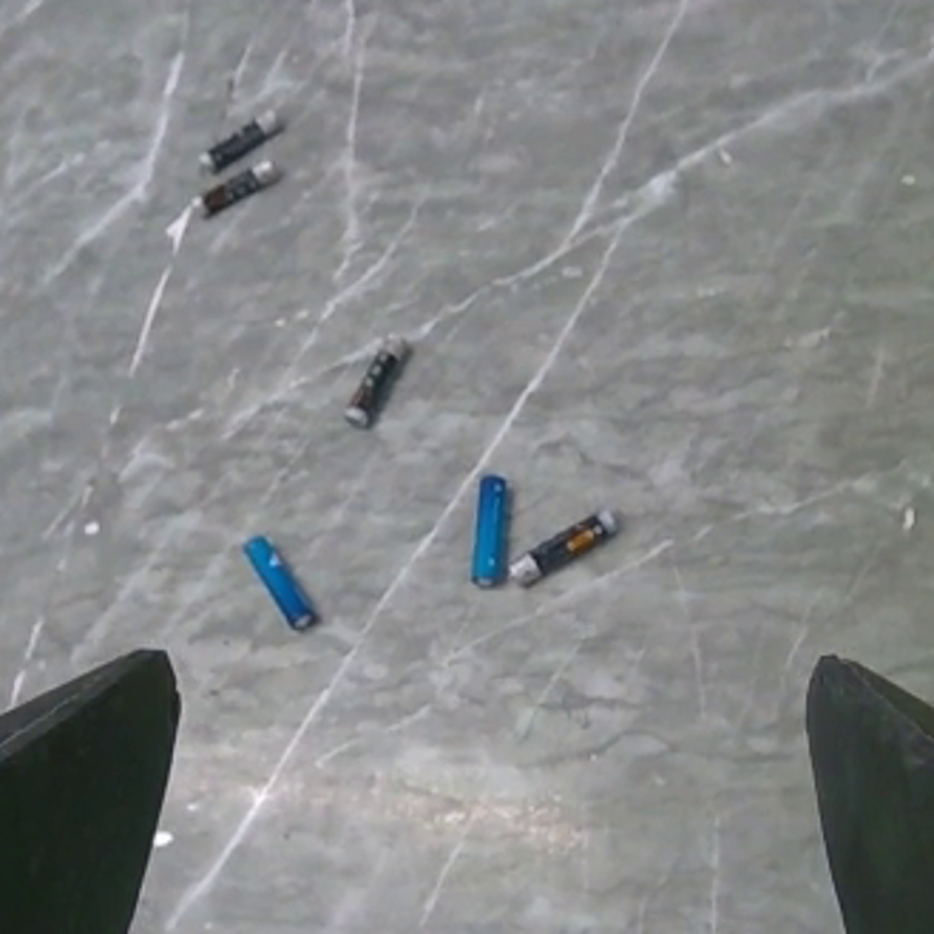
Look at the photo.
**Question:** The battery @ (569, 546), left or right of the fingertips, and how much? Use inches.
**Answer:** right: 0.8 in

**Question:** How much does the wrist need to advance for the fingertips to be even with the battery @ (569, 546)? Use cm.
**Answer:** approximately 18.0 cm

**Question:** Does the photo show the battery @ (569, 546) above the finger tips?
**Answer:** yes

